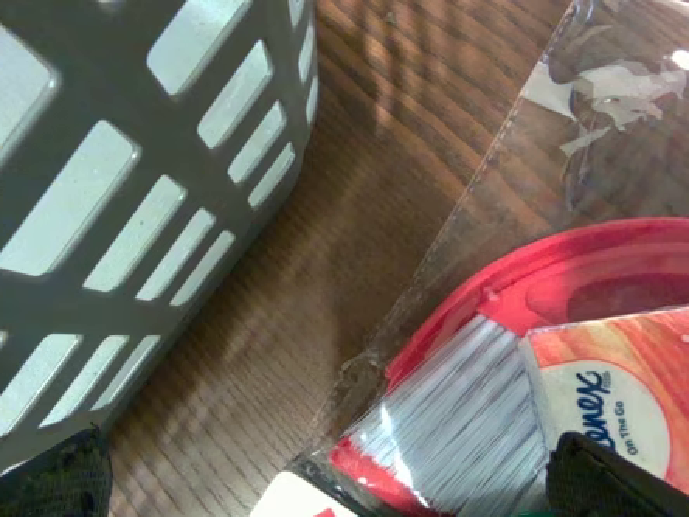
Estimate how much forward motion is left before the fingertips draw level with the orange pack seen at (686, 385). (Unit: centimetres) Leave out the unit.
3.3
How far apart are the fingertips and the brush seen at (444, 451)? (Unit: centimetres) Leave out the unit.
8.8
Could you work out how far sideways the hand must move to line up with the orange pack seen at (686, 385)? (Unit: centimetres) Leave out the unit. Use signs: + is right.
+9.2
